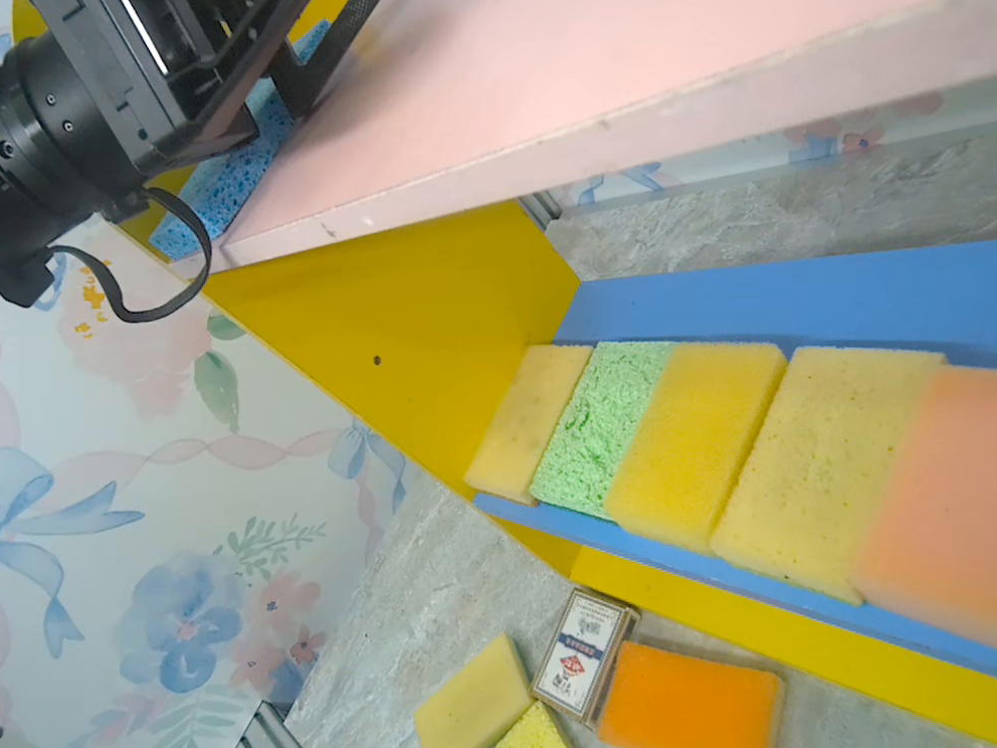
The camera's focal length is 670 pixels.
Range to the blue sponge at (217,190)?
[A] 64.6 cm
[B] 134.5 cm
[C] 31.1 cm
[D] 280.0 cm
C
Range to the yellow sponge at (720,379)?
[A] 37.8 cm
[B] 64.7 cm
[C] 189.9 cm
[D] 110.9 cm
A
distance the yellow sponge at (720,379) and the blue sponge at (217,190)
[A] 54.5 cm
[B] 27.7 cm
B
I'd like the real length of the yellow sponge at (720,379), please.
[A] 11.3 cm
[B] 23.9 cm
A
